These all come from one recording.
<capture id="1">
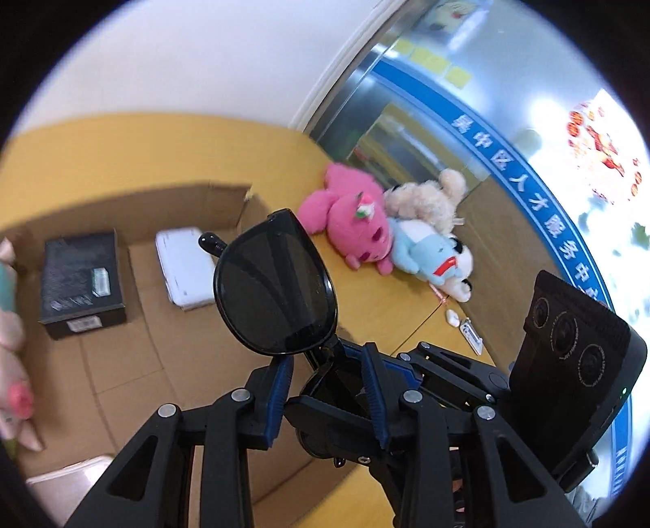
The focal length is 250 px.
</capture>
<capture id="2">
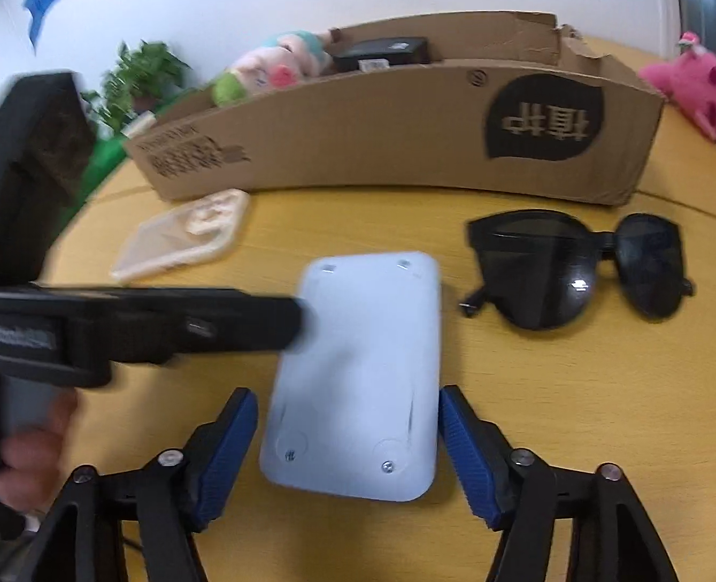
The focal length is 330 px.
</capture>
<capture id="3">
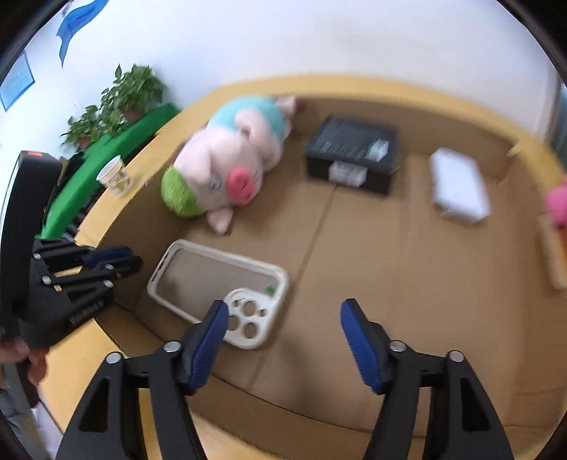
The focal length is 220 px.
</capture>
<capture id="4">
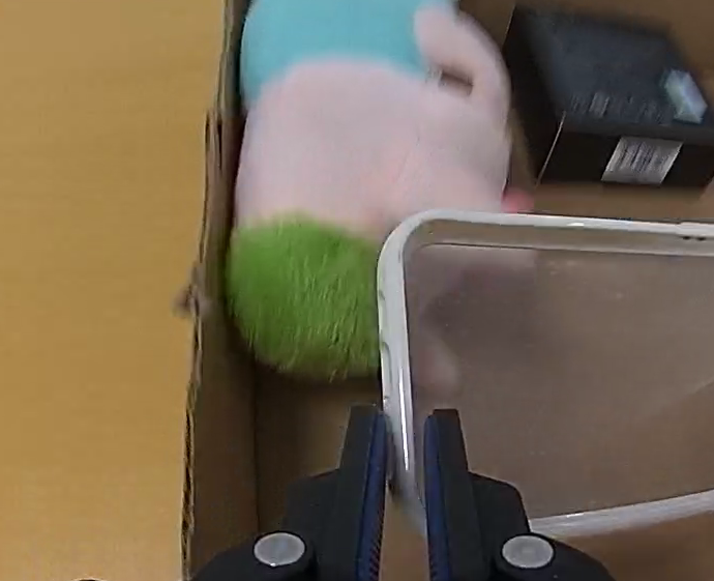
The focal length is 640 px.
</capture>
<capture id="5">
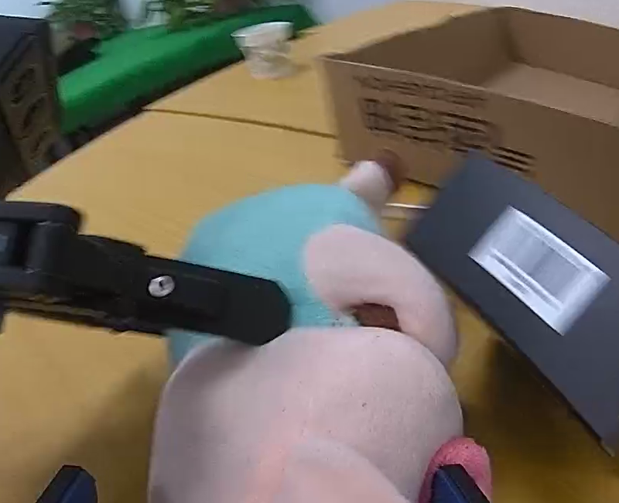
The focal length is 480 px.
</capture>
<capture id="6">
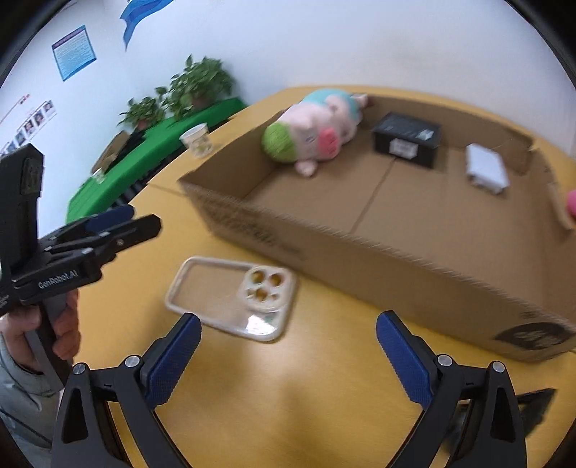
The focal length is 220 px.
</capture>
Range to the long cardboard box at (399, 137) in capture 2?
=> 17.9 cm
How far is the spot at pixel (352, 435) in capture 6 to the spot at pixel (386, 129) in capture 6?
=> 36.6 cm
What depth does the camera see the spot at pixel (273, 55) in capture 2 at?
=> 31.4 cm
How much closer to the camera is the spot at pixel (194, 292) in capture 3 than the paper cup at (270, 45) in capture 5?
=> 38.0 cm
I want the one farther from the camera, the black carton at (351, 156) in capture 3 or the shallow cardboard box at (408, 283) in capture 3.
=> the black carton
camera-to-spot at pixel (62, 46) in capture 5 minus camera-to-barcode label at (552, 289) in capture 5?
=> 117.7 cm
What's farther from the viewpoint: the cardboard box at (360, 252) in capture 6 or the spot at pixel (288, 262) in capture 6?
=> the spot at pixel (288, 262) in capture 6
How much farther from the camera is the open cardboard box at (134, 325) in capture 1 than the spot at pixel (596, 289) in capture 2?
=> 7.1 cm
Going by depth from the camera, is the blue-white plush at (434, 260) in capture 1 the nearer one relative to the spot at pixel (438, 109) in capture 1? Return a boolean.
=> true
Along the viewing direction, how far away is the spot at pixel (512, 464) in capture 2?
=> 6.9 cm
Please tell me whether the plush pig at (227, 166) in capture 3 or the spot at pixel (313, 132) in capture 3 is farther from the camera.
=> the spot at pixel (313, 132) in capture 3
